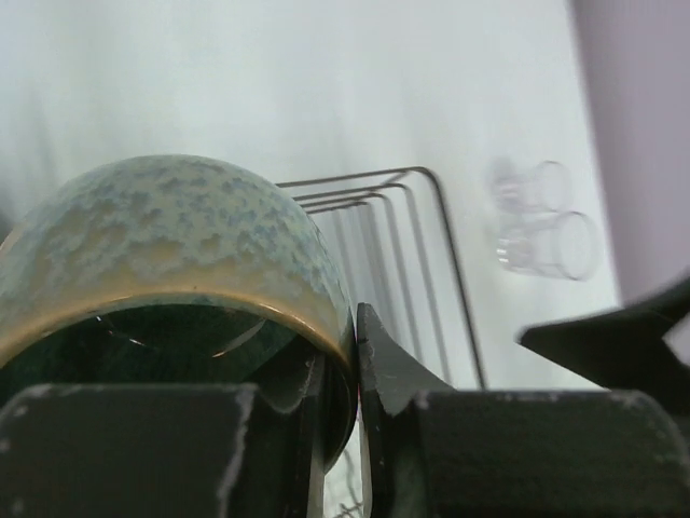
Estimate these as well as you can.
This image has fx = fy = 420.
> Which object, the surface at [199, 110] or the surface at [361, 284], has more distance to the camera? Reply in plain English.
It would be the surface at [361, 284].
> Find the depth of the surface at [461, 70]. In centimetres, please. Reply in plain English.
That's 54.4 centimetres.
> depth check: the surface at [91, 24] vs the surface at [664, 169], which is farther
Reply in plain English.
The surface at [664, 169], by depth.
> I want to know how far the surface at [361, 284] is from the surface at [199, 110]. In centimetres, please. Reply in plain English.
My estimate is 23.4 centimetres.
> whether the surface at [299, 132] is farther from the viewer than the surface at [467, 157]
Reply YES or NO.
NO
